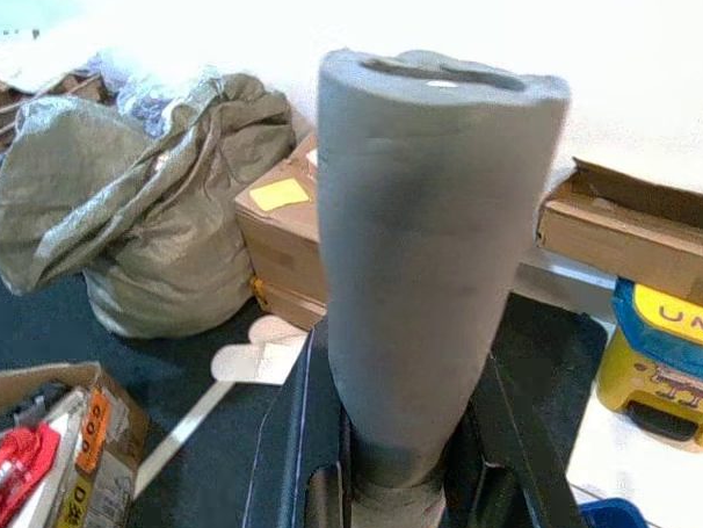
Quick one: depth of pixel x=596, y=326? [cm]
95 cm
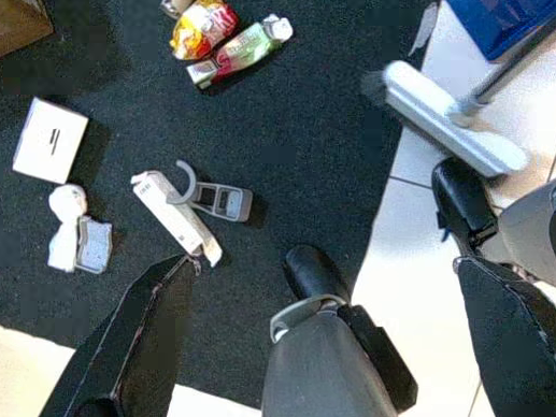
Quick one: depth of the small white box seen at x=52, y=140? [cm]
62 cm
